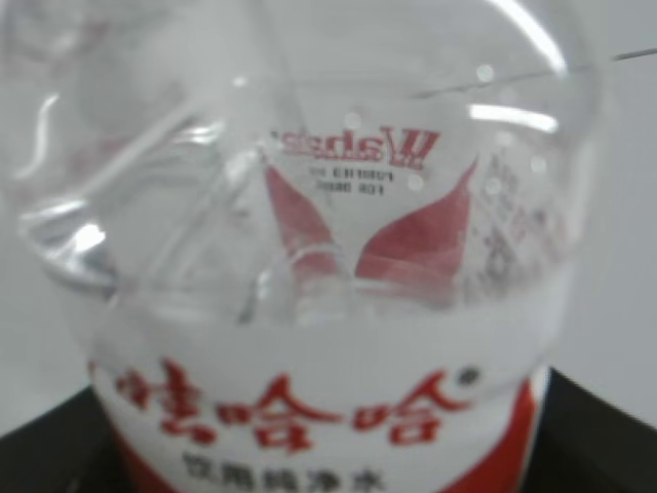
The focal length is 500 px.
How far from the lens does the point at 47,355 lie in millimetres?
233

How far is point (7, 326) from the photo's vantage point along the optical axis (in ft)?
0.702

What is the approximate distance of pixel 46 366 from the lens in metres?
0.232

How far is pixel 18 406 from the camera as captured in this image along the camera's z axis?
0.214m
